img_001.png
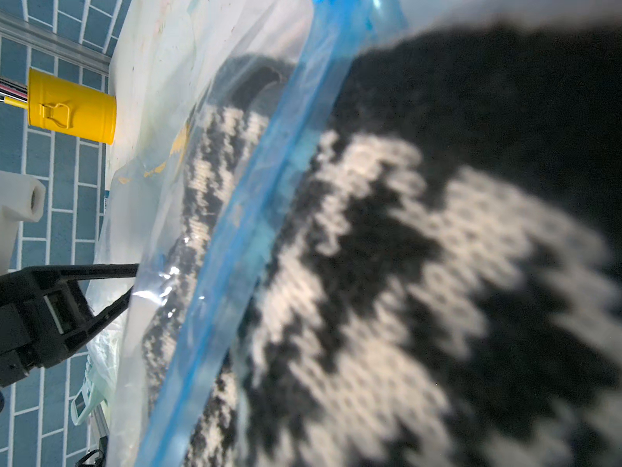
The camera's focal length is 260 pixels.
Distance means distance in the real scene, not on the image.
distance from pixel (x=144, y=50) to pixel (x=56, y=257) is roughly 19.2 inches
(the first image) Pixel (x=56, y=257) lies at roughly 23.3 inches from the camera.
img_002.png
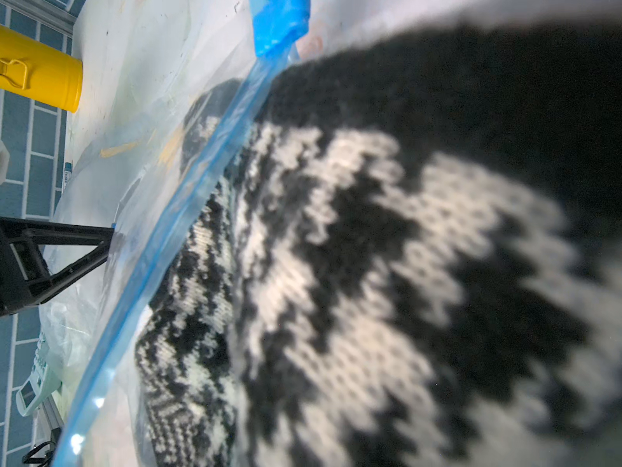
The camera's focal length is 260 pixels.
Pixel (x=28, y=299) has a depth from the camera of 7.9 inches.
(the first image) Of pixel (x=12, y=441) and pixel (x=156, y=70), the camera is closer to pixel (x=156, y=70).
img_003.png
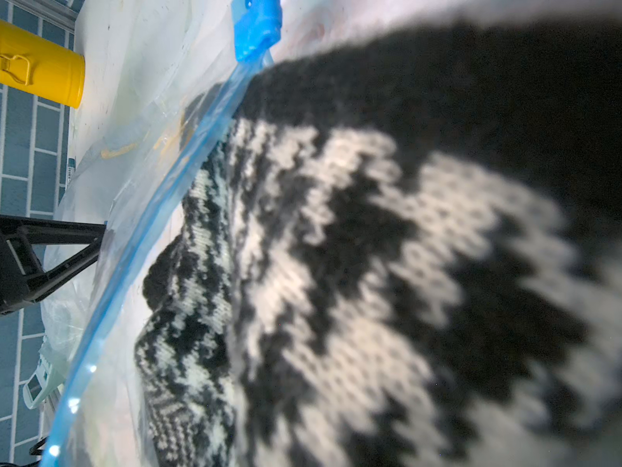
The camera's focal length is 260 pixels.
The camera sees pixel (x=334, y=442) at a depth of 2.0 inches.
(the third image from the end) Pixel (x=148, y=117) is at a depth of 13.8 inches.
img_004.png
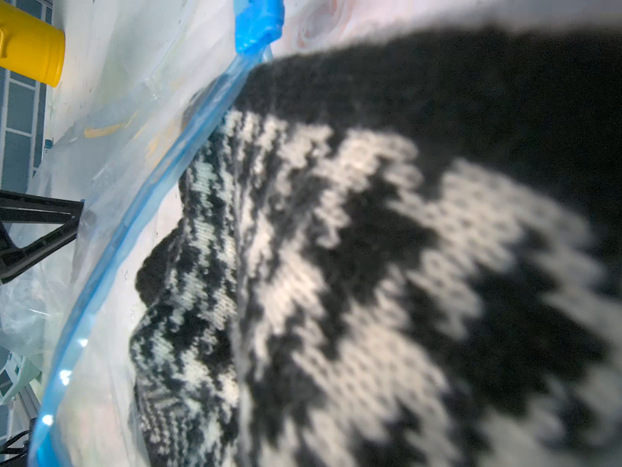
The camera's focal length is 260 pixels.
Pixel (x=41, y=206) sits 8.0 inches from the camera.
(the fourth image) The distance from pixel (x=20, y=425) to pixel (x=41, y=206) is 23.4 inches.
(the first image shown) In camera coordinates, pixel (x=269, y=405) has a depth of 2.9 inches.
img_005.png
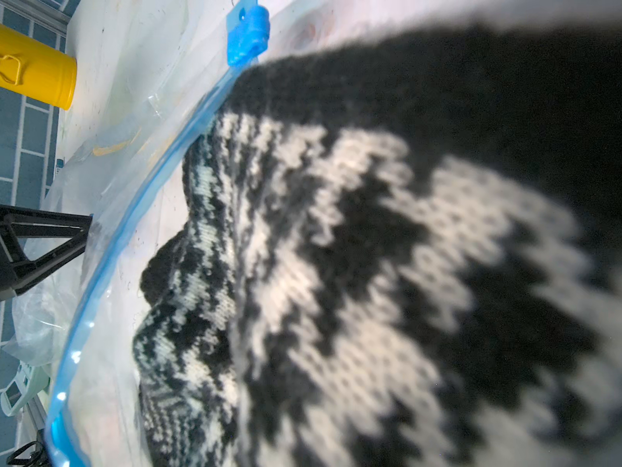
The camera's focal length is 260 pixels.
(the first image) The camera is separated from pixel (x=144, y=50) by 14.9 inches.
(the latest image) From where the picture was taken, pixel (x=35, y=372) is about 17.3 inches away.
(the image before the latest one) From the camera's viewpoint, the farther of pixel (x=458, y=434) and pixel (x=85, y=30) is pixel (x=85, y=30).
